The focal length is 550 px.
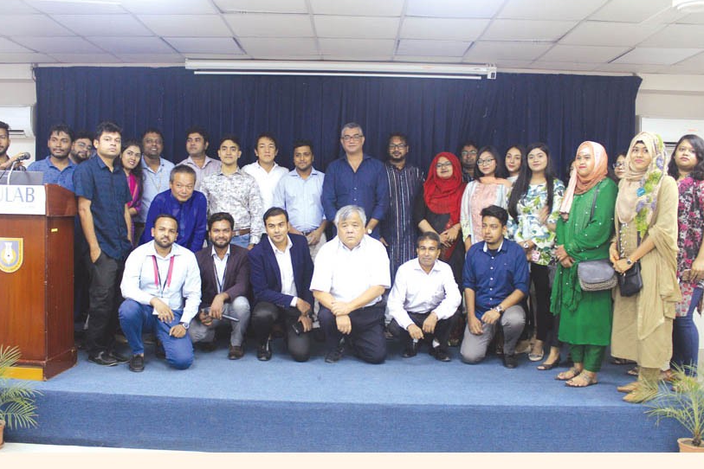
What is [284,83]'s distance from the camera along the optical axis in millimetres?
4937

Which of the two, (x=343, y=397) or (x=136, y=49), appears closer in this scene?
(x=343, y=397)

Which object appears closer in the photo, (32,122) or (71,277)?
(71,277)

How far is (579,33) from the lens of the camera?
3993 mm

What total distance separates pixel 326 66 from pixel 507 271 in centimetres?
244

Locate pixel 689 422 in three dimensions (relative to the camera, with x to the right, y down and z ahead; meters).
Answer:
(1.61, 0.90, 2.68)

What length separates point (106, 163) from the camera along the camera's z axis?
3370mm

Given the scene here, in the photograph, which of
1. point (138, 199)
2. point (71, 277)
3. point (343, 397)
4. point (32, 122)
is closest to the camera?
point (343, 397)

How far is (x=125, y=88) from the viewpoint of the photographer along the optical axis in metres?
4.97

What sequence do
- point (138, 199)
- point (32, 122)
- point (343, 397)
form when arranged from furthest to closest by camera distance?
point (32, 122) > point (138, 199) > point (343, 397)

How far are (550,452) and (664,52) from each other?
135 inches

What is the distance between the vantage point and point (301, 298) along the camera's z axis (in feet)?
11.9

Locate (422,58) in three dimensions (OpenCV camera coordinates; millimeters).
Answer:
(606, -1526, 4736)

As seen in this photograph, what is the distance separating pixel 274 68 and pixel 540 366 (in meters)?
3.24

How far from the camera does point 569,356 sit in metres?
3.60

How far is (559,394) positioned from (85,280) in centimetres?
316

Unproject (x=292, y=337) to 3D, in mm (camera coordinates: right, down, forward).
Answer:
(-380, 650, 3477)

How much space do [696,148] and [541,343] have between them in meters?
1.49

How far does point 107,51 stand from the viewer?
181 inches

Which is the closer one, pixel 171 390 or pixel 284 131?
pixel 171 390

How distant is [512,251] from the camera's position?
354 cm

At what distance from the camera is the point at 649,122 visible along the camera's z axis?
16.4 ft

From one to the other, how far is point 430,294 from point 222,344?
147 cm
